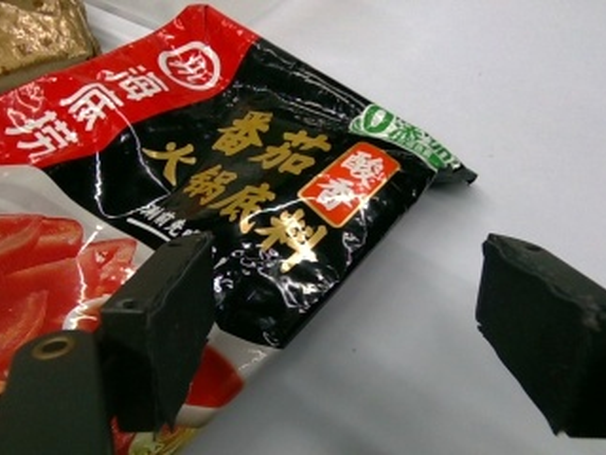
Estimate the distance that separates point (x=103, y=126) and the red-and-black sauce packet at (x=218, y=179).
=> 0.05 meters
